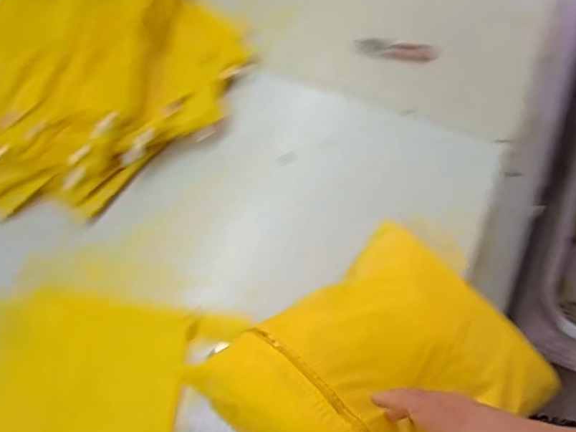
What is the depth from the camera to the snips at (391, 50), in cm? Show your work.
Opposite edges: (354, 45), (438, 55)
Actual size across the line of sight ≈ 11.1 cm
Size in the image = √((438 - 354)² + (55 - 45)²) = 85 px
Focal length ≈ 510 px
Depth = focal length · actual size / size in the image = 510 · 11.1 / 85 = 66.6 cm
